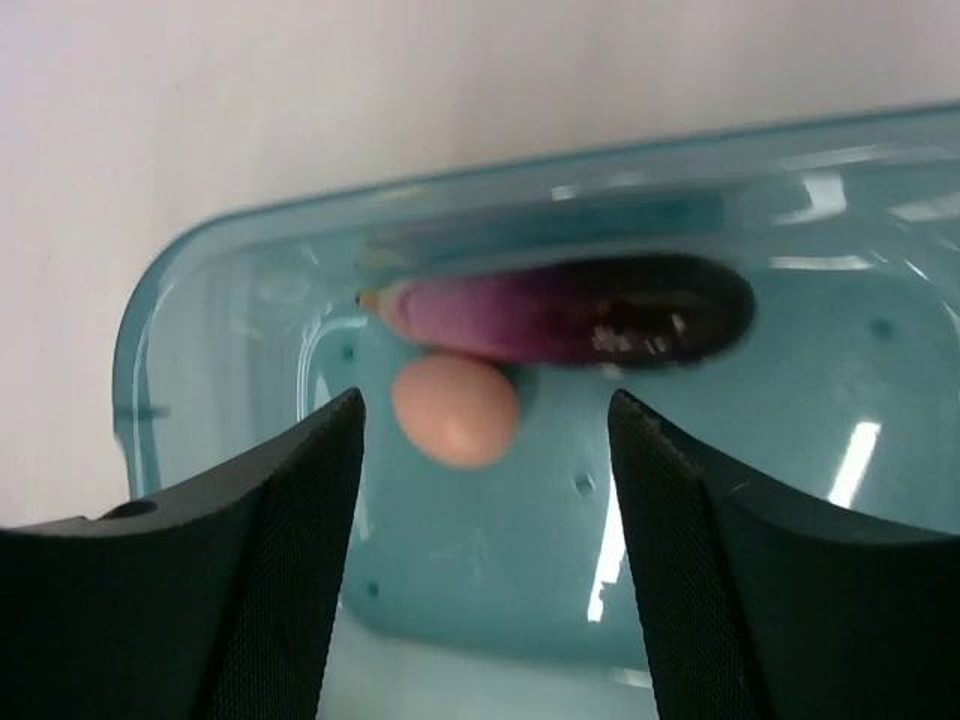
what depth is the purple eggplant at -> around 8.6in
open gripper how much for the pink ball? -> around 2.1in
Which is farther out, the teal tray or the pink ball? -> the teal tray
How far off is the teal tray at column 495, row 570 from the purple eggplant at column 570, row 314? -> around 5.6in
